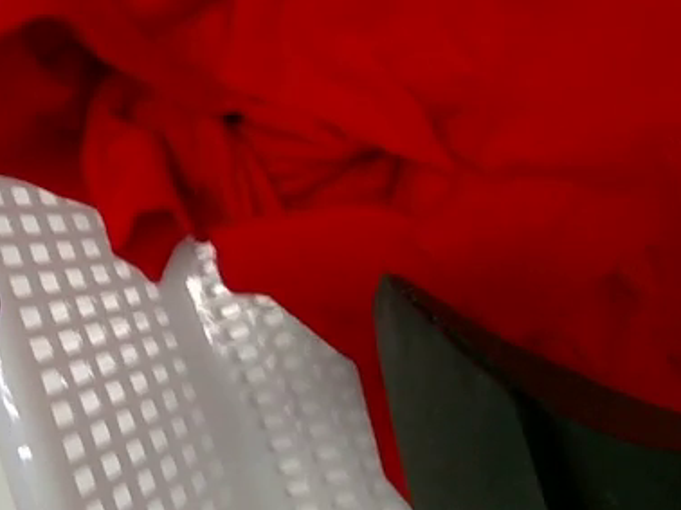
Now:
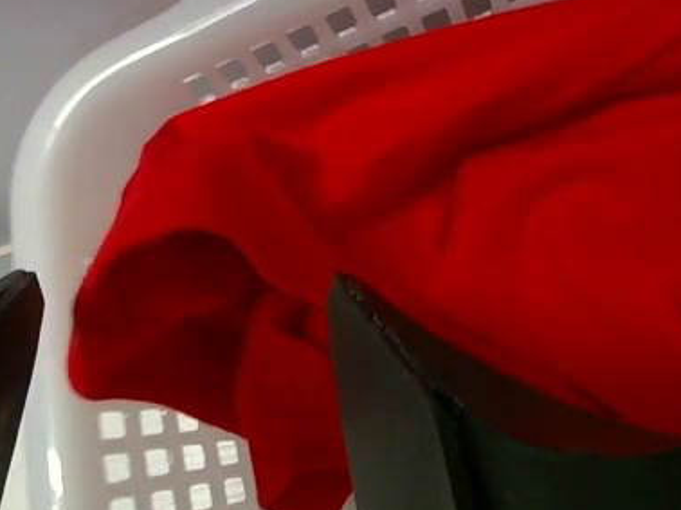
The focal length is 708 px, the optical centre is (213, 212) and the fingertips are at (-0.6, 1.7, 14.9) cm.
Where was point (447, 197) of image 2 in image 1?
out of view
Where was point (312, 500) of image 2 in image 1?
[148, 245]
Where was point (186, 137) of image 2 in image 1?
out of view
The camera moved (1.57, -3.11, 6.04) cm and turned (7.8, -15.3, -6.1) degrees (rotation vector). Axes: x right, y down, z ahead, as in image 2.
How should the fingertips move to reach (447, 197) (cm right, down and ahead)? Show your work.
Same point in image 1: out of view, so can't triangulate
Estimated depth: about 17.7 cm
Right of the camera = (x - centre x) * depth / focal length = (447 - 213) * 17.7 / 708 = 5.9 cm
Down from the camera = (y - centre y) * depth / focal length = (197 - 212) * 17.7 / 708 = -0.4 cm
Offset = (right, down, depth) - fingertips = (5.9, -0.4, 17.7) - (-0.6, 1.7, 14.9) = (6.5, -2.1, 2.8) cm
Would closing now pinch that exact spot? no
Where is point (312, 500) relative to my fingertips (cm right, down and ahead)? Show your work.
Same point in image 1: (148, 245)
Lens distortion: small
Without the rotation = (148, 245) rotated by (-7.8, 15.3, 6.1) degrees = (330, 347)
Shift in y = 347 - 500 = -153 px
Pixels from centre = 347 - 212 = 135 px
Depth = (focal length * move down - pixels from centre * move ahead) / shift = (708 * (-3.11) - 135 * 6.04) / (-153) = (-2201.88 - 815.4) / (-153) = -3017.28 / (-153) = 19.7 cm
Right of the camera = (x - centre x) * depth / focal length = (312 - 213) * 19.7 / 708 = 2.8 cm
Down from the camera = (y - centre y) * depth / focal length = (500 - 212) * 19.7 / 708 = 8.0 cm
Offset = (right, down, depth) - fingertips = (2.8, 8.0, 19.7) - (-0.6, 1.7, 14.9) = (3.4, 6.3, 4.8) cm
Would closing now pinch that exact spot? no
